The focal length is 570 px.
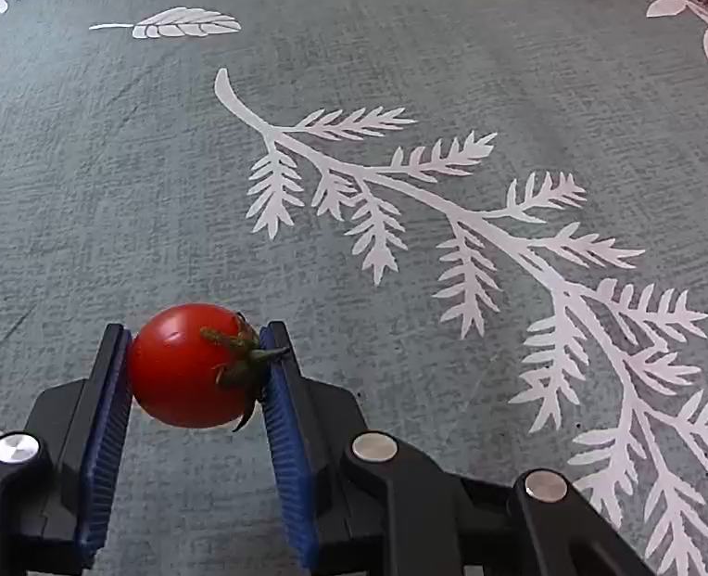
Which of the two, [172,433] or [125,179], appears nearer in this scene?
[172,433]

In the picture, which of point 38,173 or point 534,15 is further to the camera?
point 534,15

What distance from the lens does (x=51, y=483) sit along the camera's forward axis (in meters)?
0.070

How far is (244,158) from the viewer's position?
0.215m

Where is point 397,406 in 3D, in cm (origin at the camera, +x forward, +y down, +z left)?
(15.1, 3.2, -1.2)

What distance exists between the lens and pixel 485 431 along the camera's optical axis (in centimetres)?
14.5

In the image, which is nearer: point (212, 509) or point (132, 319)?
point (212, 509)

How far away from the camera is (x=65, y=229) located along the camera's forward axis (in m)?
0.199

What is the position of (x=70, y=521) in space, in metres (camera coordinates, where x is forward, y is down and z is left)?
(0.065, 0.033, 0.035)

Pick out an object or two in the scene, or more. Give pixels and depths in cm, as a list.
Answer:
- cloth-covered table (60, 159): 22.5 cm

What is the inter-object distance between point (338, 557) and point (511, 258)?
0.125 m

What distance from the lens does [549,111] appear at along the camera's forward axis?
223 mm

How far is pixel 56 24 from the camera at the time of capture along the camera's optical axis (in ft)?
1.048

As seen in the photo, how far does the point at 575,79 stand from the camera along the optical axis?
9.35 inches

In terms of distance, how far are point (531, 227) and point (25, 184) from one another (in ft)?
0.680

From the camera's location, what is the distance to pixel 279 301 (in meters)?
0.174

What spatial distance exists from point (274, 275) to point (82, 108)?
0.503ft

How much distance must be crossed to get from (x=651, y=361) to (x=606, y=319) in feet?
0.064
